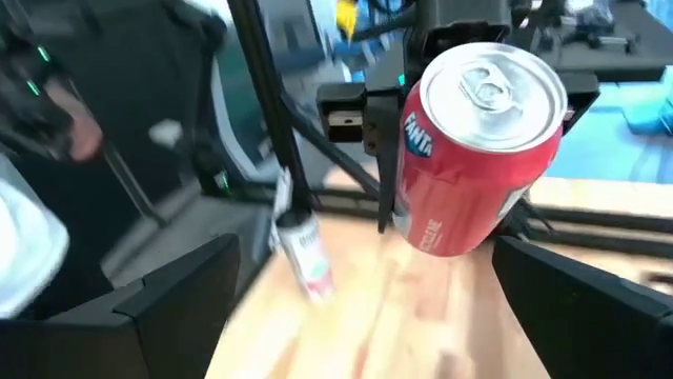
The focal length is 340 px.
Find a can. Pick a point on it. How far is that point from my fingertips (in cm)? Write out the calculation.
Where the fingertips would meet: pixel (376, 247), depth ≈ 10.9 cm
Can: pixel (485, 108), depth ≈ 12.9 cm
Ahead = object depth - fingertip depth = 12.9 - 10.9 = 2.0 cm
Right of the fingertips ≈ 4.3 cm
Down from the fingertips ≈ -4.9 cm
Total distance = √(ahead² + right² + down²) = √(2.0² + 4.3² + (-4.9)²) = 6.8 cm
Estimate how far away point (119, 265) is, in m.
2.042
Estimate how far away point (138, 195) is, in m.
2.264
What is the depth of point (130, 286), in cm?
6.9
